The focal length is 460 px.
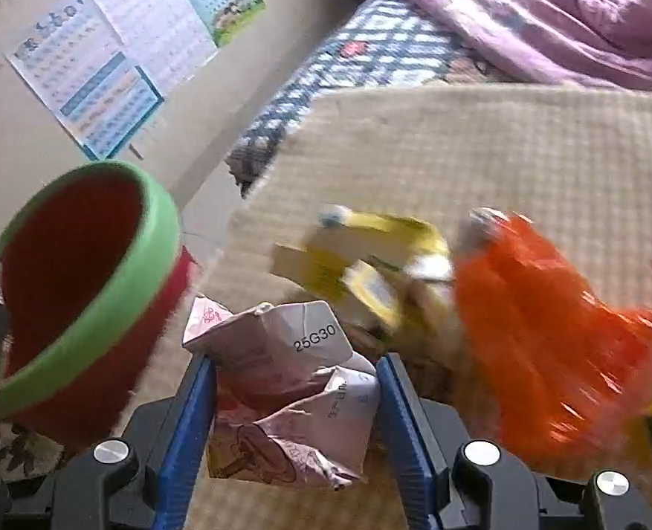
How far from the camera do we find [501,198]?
10.55 inches

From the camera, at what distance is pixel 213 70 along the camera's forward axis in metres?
1.831

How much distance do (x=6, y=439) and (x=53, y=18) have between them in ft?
4.319

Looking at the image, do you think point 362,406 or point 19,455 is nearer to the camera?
point 362,406

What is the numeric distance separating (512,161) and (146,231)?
24.4cm

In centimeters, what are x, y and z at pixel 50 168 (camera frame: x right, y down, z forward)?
(-93.4, -32.8, 133.0)

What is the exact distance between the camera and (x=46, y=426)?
0.257m

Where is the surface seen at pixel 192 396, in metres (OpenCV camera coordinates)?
(-0.029, 0.030, 0.097)

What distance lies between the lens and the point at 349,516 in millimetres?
189

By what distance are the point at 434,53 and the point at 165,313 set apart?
987 millimetres

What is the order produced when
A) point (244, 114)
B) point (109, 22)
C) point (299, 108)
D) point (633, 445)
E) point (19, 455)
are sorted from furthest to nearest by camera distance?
point (244, 114) > point (109, 22) > point (299, 108) > point (19, 455) > point (633, 445)

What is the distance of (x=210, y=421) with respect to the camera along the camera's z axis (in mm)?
108

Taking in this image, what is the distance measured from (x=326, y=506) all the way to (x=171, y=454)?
0.477ft

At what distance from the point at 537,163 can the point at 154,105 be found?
5.485ft

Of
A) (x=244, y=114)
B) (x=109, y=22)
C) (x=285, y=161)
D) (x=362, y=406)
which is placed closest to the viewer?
(x=362, y=406)

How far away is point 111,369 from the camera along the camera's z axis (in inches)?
9.98

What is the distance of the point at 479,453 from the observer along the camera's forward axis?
2.99 inches

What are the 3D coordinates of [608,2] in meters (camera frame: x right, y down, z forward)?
(0.663, -0.592, 0.776)

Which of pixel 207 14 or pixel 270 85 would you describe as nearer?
pixel 207 14

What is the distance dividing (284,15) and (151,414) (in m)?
2.421

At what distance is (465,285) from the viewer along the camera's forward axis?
180 mm

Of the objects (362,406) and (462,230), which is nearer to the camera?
(362,406)

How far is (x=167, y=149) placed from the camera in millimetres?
1727
